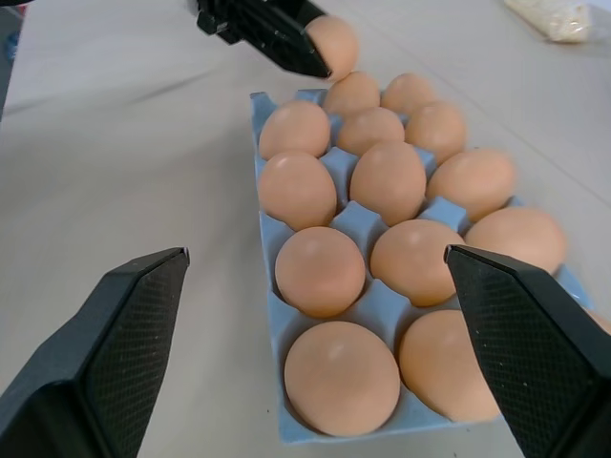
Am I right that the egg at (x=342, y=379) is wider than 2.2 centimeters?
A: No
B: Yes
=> B: Yes
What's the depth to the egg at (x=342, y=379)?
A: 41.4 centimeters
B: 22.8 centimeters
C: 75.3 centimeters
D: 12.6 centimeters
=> D: 12.6 centimeters
